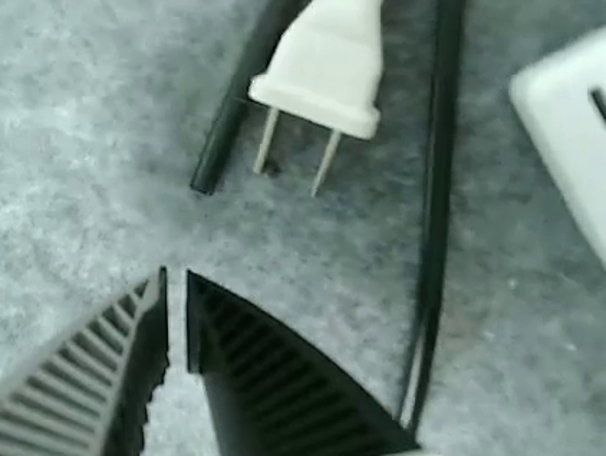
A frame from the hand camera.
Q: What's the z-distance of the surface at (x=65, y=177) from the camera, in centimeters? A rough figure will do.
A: approximately 14 centimeters
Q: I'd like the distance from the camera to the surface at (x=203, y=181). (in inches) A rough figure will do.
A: approximately 5 inches
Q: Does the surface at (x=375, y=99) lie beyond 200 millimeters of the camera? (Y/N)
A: N
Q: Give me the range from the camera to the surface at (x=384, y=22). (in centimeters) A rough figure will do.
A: approximately 12 centimeters
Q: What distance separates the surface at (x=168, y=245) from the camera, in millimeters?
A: approximately 139 millimeters
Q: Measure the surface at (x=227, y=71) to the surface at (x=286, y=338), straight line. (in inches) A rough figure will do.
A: approximately 2 inches
